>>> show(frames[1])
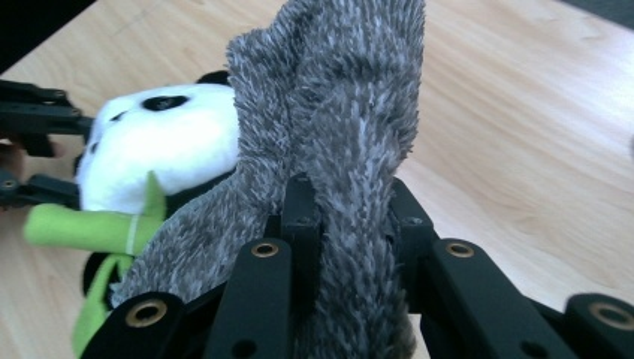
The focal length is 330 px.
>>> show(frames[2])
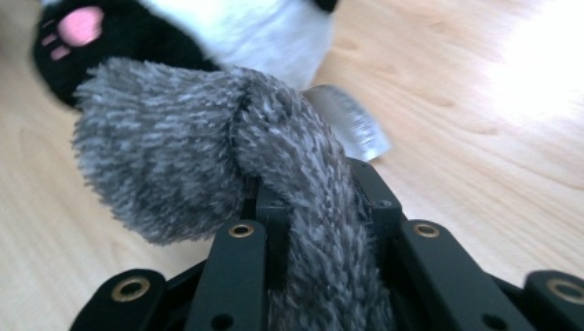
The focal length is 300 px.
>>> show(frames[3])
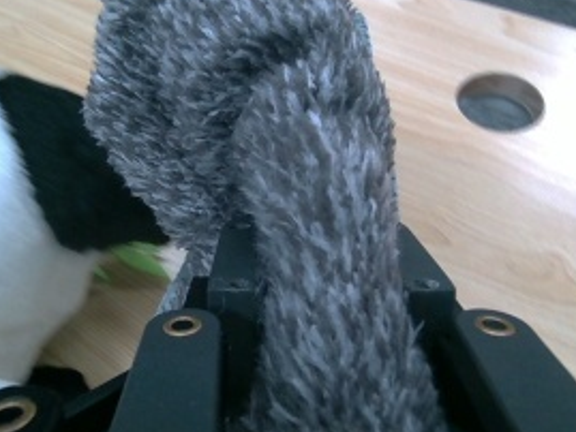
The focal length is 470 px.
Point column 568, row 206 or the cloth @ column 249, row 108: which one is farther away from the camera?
I think point column 568, row 206.
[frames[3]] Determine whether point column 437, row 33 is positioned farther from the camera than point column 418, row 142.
Yes.
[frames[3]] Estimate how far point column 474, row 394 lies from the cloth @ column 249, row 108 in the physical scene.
Approximately 6.4cm.
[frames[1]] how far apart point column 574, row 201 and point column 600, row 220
approx 1.8cm
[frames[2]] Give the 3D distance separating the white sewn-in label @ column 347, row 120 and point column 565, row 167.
Somewhere around 14.2cm.
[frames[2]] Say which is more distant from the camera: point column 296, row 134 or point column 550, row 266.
point column 550, row 266
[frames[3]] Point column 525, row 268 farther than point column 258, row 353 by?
That's about 14.9cm.
